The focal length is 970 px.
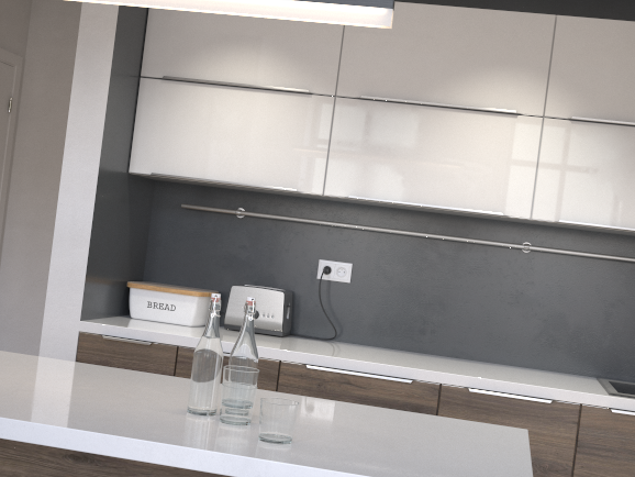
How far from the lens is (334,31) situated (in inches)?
154

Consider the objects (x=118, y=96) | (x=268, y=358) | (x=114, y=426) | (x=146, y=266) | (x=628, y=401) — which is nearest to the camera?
(x=114, y=426)

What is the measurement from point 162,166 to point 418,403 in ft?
4.72

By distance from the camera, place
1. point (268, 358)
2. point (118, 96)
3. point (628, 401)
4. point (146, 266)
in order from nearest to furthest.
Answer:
1. point (628, 401)
2. point (268, 358)
3. point (118, 96)
4. point (146, 266)

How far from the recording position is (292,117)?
3.93 meters

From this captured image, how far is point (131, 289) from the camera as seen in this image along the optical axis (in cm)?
411

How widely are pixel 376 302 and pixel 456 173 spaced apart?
2.32ft

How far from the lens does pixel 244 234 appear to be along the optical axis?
14.0 feet

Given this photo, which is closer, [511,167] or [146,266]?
[511,167]

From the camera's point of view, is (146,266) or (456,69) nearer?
(456,69)

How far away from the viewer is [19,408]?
6.52ft

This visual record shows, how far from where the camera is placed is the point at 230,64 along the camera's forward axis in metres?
3.98

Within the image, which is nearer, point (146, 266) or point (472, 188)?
point (472, 188)

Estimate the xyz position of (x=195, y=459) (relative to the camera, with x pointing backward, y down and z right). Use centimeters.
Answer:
(-180, 41, -23)

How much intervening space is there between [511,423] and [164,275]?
5.63 ft

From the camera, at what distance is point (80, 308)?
3779 millimetres

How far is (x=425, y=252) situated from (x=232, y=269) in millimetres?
853

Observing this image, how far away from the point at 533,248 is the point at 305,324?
102cm

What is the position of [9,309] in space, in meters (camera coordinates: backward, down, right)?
(-5.79, 0.42, -1.81)

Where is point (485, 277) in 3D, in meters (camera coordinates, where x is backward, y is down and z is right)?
(-4.07, 0.16, 0.71)

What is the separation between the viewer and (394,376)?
3.53 m

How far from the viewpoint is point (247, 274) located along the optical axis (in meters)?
4.28

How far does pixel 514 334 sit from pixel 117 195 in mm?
1735
